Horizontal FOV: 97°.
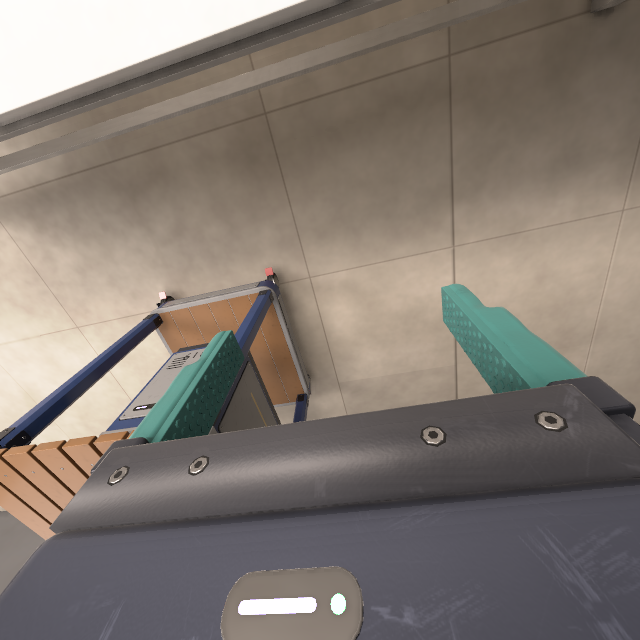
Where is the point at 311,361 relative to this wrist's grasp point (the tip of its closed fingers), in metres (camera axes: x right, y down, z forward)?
(-0.051, 0.209, 1.293)

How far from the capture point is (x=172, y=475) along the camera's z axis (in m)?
0.062

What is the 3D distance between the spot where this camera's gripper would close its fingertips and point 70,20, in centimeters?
47.6

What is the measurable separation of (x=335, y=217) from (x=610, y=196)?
0.996 m

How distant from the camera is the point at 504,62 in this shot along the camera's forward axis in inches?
34.20

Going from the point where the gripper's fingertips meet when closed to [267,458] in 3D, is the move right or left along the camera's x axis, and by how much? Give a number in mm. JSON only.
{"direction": "left", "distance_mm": 19}

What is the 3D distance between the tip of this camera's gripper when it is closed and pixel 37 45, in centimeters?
50.0

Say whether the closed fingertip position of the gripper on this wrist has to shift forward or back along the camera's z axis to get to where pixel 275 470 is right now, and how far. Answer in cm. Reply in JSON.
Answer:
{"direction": "back", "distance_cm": 9.6}

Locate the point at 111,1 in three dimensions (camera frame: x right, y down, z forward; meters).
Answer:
(-0.228, -0.348, 0.310)

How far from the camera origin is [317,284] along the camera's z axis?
1.245 metres

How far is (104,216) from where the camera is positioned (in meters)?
1.150

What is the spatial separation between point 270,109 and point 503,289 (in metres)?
1.144

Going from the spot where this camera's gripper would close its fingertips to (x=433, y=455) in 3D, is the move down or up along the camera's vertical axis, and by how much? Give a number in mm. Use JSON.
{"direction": "down", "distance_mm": 22}

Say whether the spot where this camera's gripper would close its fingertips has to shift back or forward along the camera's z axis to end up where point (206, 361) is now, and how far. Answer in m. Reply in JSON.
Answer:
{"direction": "back", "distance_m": 0.021}

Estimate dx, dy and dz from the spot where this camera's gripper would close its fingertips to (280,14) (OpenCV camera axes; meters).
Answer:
(-0.052, -0.341, 0.162)

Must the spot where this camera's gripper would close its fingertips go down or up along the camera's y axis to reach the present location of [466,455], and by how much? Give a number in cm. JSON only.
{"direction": "down", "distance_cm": 2.1}

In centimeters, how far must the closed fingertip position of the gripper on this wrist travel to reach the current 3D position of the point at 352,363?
131.5

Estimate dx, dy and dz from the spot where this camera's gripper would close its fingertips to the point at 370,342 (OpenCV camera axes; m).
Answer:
(0.237, 0.106, 1.222)

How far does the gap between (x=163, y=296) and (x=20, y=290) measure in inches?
28.41

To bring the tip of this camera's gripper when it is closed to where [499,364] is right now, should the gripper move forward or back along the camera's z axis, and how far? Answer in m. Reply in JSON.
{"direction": "back", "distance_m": 0.061}
